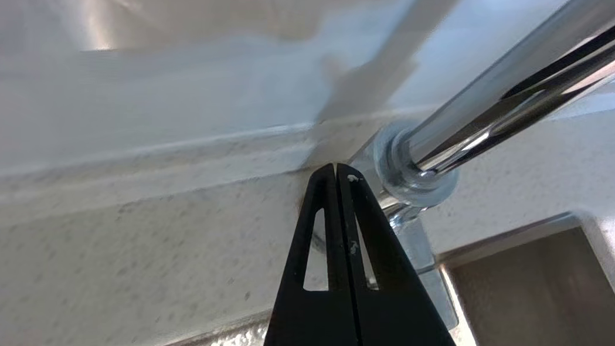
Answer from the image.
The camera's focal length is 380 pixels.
[request] what's the gap in depth from point [4, 176] to point [228, 314]
[centimeters]
[reply] 3.9cm
[request] what's the gap in depth from point [393, 154] to point [70, 241]
[centimeters]
[reply] 5.6cm
[request] what's the gap in depth from point [409, 163] to point [100, 265]
[centimeters]
[reply] 6.0cm
[request] How far is point [393, 154] to point [409, 163], in centimeters?
[reply] 0.9cm
[request] How far away from the viewer does point [394, 160] sit, in centimeters?
[reply] 16.7cm
[request] Tell me the distance between point [4, 176] and point [394, 160]. [centimeters]
[reply] 19.3cm
